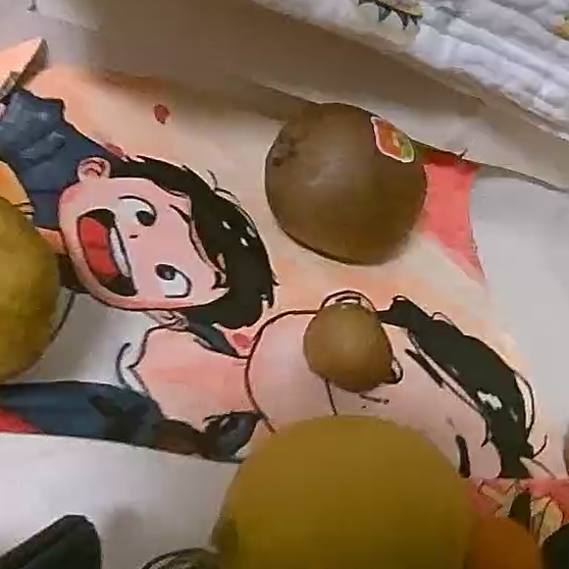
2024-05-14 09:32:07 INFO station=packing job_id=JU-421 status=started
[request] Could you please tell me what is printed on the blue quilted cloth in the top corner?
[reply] The quilted cloth in the top corner is actually white, with only bits of a dark and yellowish print visible.
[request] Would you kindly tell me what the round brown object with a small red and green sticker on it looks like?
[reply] A kiwi-like fruit
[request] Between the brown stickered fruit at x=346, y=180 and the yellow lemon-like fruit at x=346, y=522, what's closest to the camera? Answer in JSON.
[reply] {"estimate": "yellow lemon-like fruit"}
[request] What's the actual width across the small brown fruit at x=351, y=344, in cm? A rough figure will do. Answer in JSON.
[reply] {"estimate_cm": 3}
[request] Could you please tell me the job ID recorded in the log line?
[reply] JU-421
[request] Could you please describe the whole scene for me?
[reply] Several round, fruit-like items rest on a surface printed with cartoon characters that have black hair. Some of the items are brown and others are yellowish, with a bit of orange near the bottom edge. A white quilted cloth lies along the top right.
